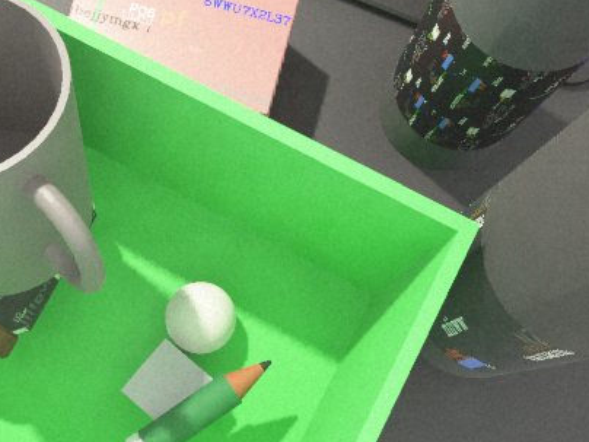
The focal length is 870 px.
The distance of pixel (x=295, y=183) from the marker seen at (x=193, y=415) is about 13.2 cm.
The z-distance from the camera to the cube seen at (x=165, y=380) is 45.6 cm.
The scene depth at the ball seen at (x=200, y=317) is 46.2 cm.
Of pixel (x=203, y=266) and the marker seen at (x=193, y=415), the one sitting further away is pixel (x=203, y=266).
Of the two, pixel (x=449, y=149) and pixel (x=295, y=183), the farther is pixel (x=449, y=149).
The distance between the camera and pixel (x=149, y=343) comes out to 49.5 cm.
In camera coordinates, pixel (x=236, y=80) has a depth of 47.5 cm.
As the crow flies, the cube seen at (x=165, y=380) to the ball seen at (x=200, y=317) is 3.8 cm.
